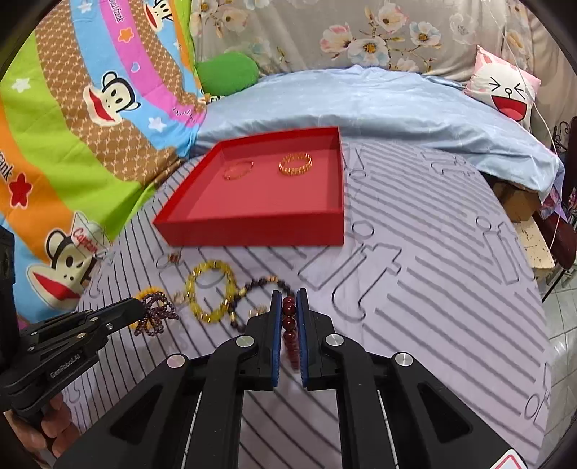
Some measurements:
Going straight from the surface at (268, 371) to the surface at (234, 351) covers 1.5 cm.
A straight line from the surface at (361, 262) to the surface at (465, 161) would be 34.4 cm long.
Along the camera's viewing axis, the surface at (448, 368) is 12.9 cm out.
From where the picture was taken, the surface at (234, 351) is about 7.3 cm away.
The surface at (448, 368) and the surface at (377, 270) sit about 12.0 cm from each other.
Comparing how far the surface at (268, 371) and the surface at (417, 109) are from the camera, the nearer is the surface at (268, 371).
